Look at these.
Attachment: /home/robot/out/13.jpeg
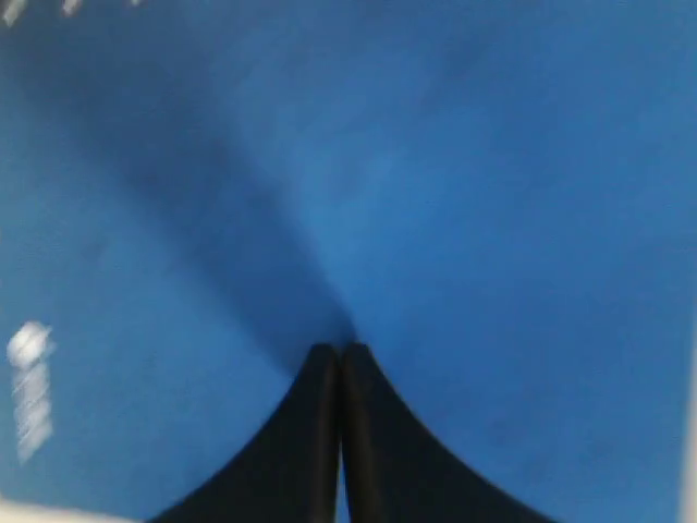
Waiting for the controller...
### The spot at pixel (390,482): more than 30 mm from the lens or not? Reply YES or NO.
YES

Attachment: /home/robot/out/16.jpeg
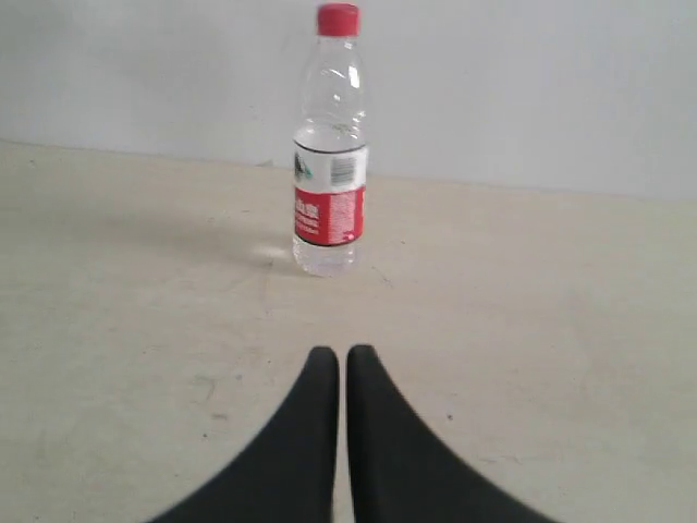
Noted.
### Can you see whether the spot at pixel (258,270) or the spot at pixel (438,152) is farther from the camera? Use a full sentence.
From the camera's viewpoint, the farther of the spot at pixel (258,270) and the spot at pixel (438,152) is the spot at pixel (438,152).

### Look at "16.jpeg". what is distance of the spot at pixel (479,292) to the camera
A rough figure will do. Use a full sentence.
The image puts the spot at pixel (479,292) at a depth of 472 mm.

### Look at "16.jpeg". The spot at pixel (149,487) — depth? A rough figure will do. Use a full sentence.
The distance between the lens and the spot at pixel (149,487) is 311 mm.

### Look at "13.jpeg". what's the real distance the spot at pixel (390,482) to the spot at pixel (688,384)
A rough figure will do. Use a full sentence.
Measured point to point, the spot at pixel (390,482) and the spot at pixel (688,384) are 76 mm apart.

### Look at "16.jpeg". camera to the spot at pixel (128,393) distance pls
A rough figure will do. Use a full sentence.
The camera is separated from the spot at pixel (128,393) by 370 mm.

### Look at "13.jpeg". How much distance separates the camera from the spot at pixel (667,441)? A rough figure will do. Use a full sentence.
The depth of the spot at pixel (667,441) is 112 mm.

